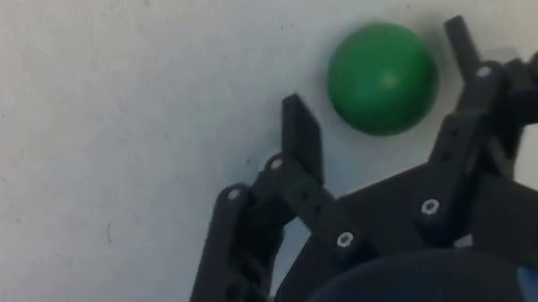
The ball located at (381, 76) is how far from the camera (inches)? approx. 9.1 inches
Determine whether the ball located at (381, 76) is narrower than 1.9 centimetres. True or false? false
